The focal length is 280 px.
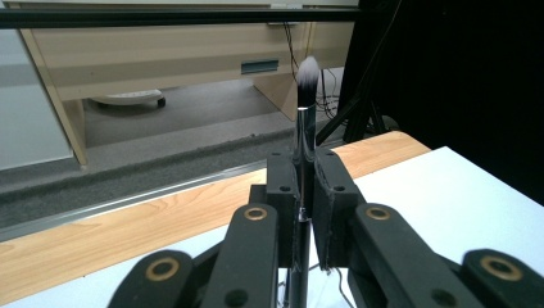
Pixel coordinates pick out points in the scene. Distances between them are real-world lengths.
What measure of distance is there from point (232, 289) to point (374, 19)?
54.63 inches

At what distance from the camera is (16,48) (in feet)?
3.049

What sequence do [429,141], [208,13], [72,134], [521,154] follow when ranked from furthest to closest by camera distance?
1. [429,141]
2. [72,134]
3. [521,154]
4. [208,13]

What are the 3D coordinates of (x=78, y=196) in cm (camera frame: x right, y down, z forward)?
(-80.7, 17.9, 115.1)

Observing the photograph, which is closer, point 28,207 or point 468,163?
point 468,163

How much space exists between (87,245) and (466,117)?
4.454 feet

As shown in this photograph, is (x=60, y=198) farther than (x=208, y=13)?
Yes

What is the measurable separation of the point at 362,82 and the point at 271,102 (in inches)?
28.53

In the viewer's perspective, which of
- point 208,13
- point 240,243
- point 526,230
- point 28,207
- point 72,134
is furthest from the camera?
point 72,134

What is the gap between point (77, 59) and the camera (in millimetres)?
1053

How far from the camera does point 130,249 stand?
32.4cm

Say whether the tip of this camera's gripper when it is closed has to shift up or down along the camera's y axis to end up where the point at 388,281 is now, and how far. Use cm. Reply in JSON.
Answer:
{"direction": "down", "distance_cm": 1.8}

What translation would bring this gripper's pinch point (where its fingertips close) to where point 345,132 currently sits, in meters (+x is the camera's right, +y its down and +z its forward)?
(0.412, -0.130, 1.490)

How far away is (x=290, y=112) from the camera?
5.828ft

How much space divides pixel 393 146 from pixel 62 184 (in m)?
1.322

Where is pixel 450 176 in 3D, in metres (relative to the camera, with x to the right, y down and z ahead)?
(0.296, 0.037, 0.459)

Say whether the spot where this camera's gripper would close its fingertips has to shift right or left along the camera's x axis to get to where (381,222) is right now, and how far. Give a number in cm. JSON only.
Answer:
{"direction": "right", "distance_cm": 1.7}

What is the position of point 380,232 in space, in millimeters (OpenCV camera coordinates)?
(25, 18, 64)

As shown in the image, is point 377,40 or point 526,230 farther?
point 377,40

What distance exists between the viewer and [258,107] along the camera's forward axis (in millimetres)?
1891

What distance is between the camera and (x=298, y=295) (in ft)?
0.321

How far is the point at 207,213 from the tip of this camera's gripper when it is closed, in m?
0.290

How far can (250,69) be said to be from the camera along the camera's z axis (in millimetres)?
1434

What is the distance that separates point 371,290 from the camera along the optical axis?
0.068 meters

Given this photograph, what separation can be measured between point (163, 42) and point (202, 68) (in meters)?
0.204

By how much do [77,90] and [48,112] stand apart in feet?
0.440

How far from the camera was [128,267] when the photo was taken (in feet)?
0.939
